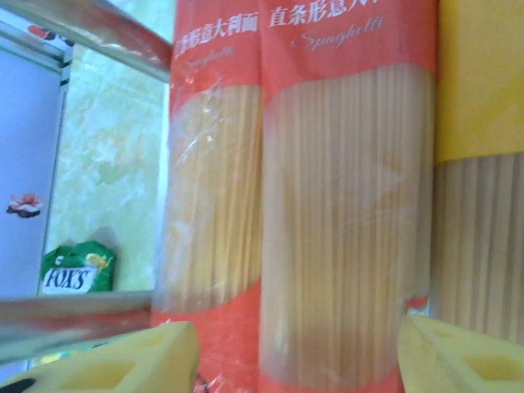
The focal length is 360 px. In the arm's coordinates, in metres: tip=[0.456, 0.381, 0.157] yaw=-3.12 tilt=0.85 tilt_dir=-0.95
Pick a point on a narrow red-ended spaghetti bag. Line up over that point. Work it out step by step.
Narrow red-ended spaghetti bag: at (347, 38)
Going straight down, the gripper lands at: (354, 321)
Offset right in the image ~ 0.006 m
Offset up in the image ~ 0.107 m
Image right, in the arm's axes = (cos(yaw), sin(yaw)) = (cos(-3.12), sin(-3.12)) = (-1.000, -0.022)
Image up, in the arm's axes = (-sin(yaw), cos(yaw)) = (0.022, -1.000)
Move = offset right * image right + offset up * image up = 0.006 * (-1.000, -0.022) + 0.107 * (0.022, -1.000) = (-0.004, -0.107) m
Target = tip + move = (0.456, 0.381) + (-0.004, -0.107) = (0.452, 0.274) m
Distance to move = sqrt((-0.004)**2 + (-0.107)**2) = 0.107 m
Lined up already (within 0.02 m)? 0.107 >= 0.02, so no
